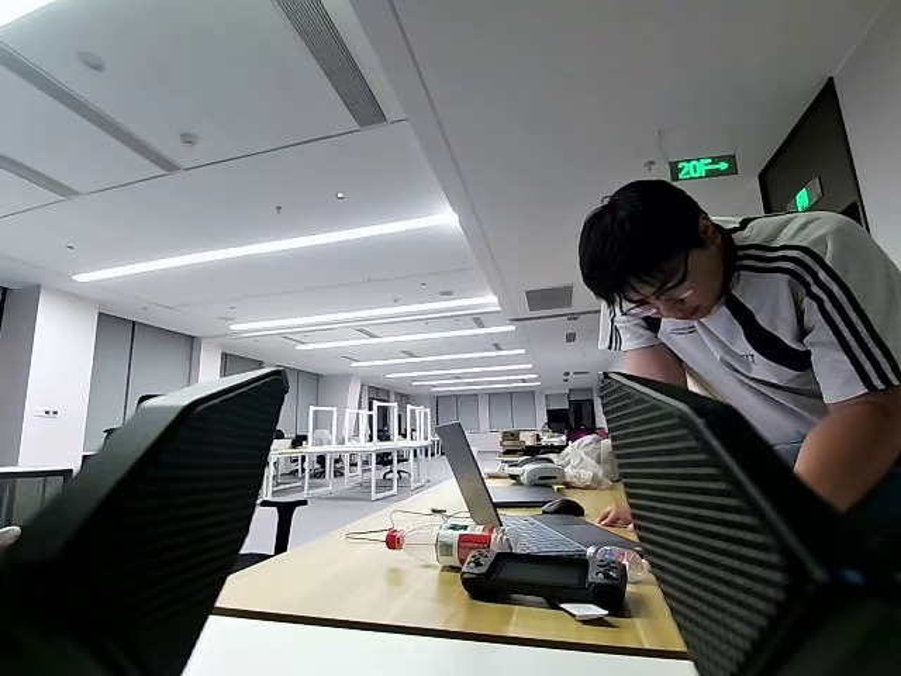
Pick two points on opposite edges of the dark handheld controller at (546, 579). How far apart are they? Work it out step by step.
Actual size ≈ 19.7 cm
Opposite edges: (460, 573), (625, 586)
Size in pixels = √((625 − 460)² + (586 − 573)²) = 166 px
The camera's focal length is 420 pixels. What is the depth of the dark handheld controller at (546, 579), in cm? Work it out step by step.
Depth = focal length × actual size ÷ size in pixels = 420 × 19.7 ÷ 166 = 49.8 cm
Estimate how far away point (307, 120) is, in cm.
240.8
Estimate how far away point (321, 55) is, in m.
2.06
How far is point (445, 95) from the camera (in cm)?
216.6
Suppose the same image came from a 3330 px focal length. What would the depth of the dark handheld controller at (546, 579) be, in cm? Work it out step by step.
Depth = focal length × actual size ÷ size in pixels = 3330 × 19.7 ÷ 166 = 395.2 cm
